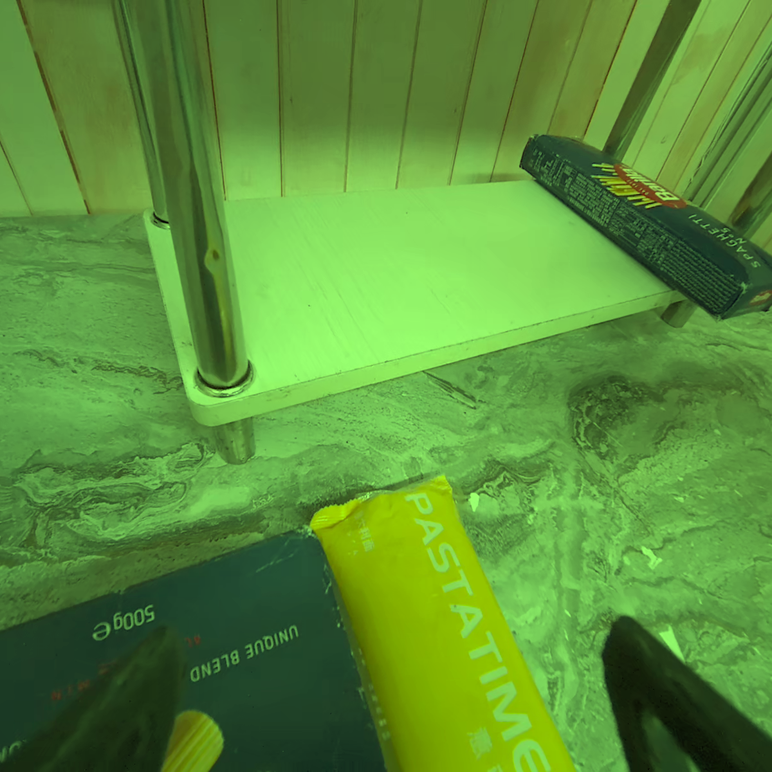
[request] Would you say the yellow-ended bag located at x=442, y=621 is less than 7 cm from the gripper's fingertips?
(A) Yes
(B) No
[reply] (B)
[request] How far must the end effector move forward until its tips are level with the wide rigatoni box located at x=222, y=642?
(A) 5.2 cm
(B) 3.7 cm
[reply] (B)
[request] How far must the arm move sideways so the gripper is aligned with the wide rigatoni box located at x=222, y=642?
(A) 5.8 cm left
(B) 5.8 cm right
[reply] (A)
